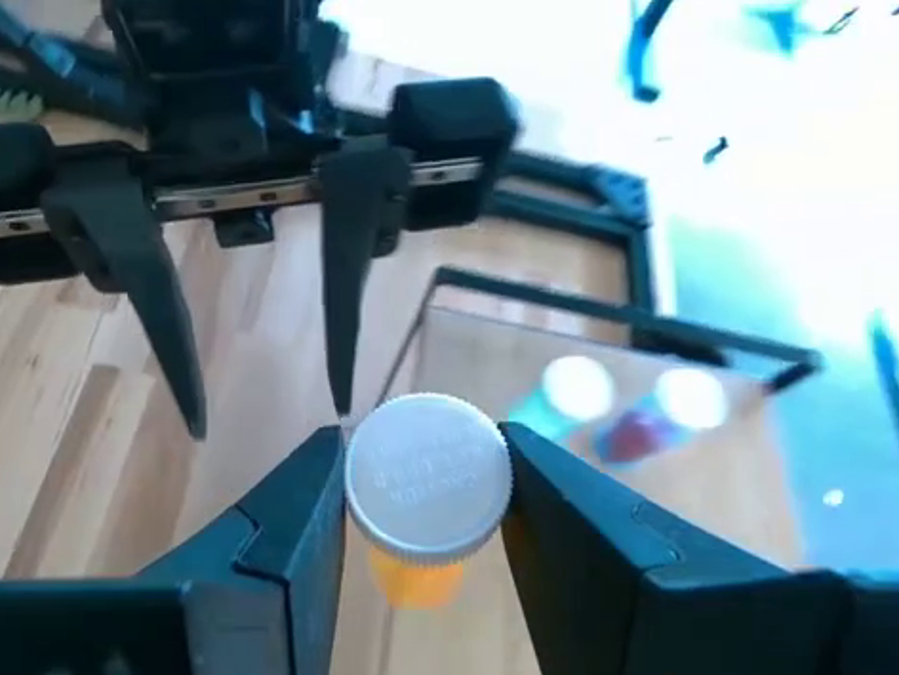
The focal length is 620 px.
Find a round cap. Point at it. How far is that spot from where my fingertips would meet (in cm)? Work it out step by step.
Where the fingertips would meet: at (427, 448), depth ≈ 10.9 cm
Round cap: at (425, 468), depth ≈ 9.4 cm
Ahead = object depth - fingertip depth = 9.4 - 10.9 = -1.5 cm
Right of the fingertips ≈ -0.2 cm
Down from the fingertips ≈ 0.0 cm
Straight-line distance = √(ahead² + right² + down²) = √((-1.5)² + (-0.2)² + 0.0²) = 1.5 cm
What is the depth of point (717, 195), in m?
1.932
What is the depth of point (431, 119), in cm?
19.5
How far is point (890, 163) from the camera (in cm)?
218.8
